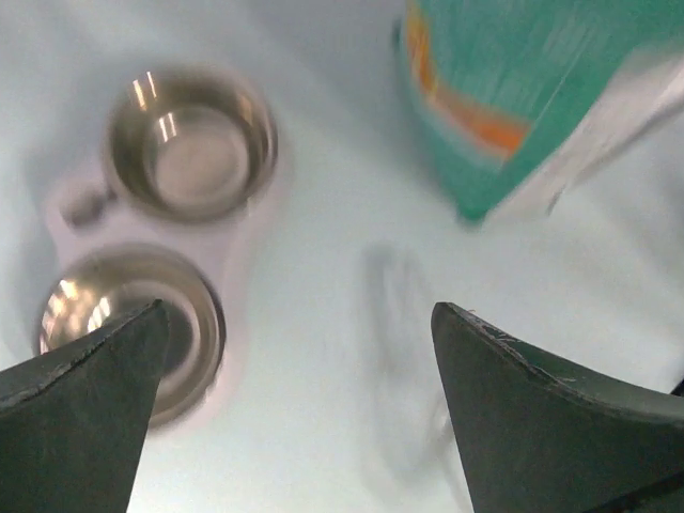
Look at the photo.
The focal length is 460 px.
[INFO] the surface at (597, 31) camera depth: 20.6 cm
[INFO] range to the surface at (647, 235): 46.6 cm
[INFO] distance from camera to the surface at (77, 378): 8.7 cm
